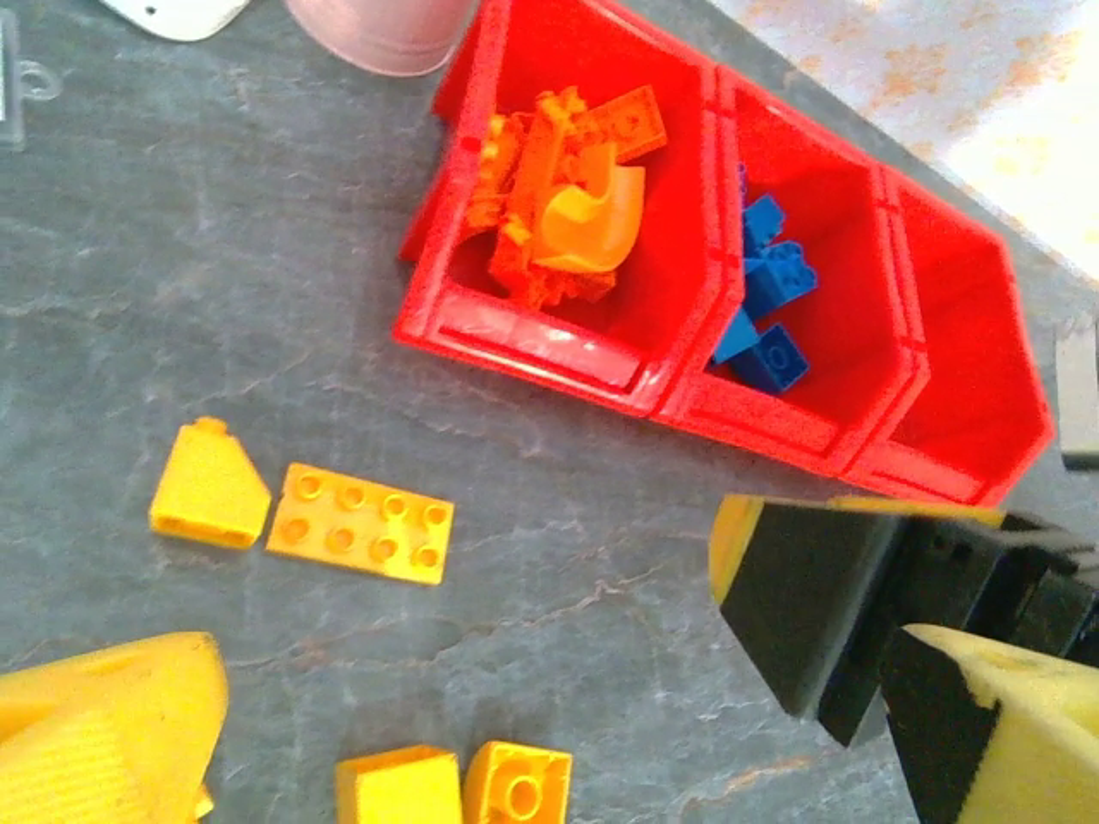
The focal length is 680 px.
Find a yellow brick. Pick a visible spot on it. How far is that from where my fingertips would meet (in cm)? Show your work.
Where the fingertips would meet: pixel (549, 663), depth ≈ 9.4 cm
Yellow brick: pixel (349, 522), depth ≈ 24.4 cm
Forward = object depth - fingertip depth = 24.4 - 9.4 = 15.0 cm
Right of the fingertips ≈ -7.0 cm
Down from the fingertips ≈ 0.5 cm
Total distance = √(forward² + right² + down²) = √(15.0² + (-7.0)² + 0.5²) = 16.6 cm
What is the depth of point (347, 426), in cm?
26.6
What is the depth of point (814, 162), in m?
0.375
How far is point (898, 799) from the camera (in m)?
0.337
